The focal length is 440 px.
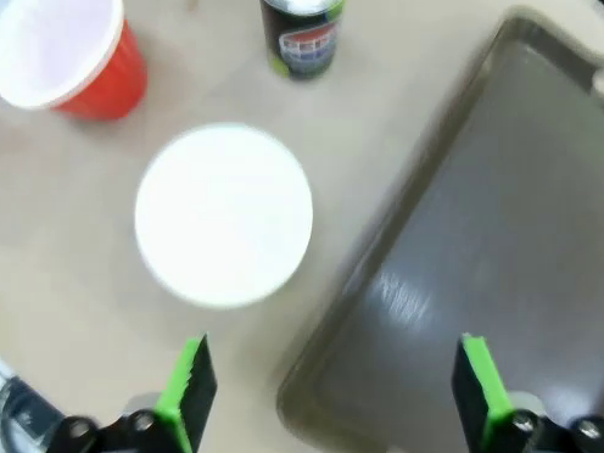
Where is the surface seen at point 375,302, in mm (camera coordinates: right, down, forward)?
(52, 54, 310)

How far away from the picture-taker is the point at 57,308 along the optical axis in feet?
1.04

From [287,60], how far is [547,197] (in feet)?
0.73

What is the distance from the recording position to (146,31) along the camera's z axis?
1.068ft

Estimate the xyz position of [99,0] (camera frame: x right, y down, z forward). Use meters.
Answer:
(-0.122, -0.133, 0.220)

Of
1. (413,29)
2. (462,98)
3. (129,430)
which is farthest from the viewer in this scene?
(413,29)

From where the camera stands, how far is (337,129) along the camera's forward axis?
12.49 inches

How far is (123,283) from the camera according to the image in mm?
317

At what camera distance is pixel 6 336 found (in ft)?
1.04

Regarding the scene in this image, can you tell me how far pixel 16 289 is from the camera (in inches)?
12.55

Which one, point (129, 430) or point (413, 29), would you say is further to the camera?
point (413, 29)

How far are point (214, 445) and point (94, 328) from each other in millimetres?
130

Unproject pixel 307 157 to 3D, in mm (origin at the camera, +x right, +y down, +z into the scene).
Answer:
(4, -50, 317)

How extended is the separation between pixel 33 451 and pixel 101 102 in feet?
1.55

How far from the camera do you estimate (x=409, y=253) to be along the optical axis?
0.31 meters

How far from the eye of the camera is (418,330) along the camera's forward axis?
30.9cm

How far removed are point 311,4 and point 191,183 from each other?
0.422 feet

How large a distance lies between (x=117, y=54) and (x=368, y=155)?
0.610ft

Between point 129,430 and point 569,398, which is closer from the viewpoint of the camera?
point 129,430

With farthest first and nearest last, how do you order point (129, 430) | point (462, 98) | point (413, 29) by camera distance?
point (413, 29), point (462, 98), point (129, 430)

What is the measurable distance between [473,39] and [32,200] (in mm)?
385

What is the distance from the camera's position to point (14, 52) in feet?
0.72
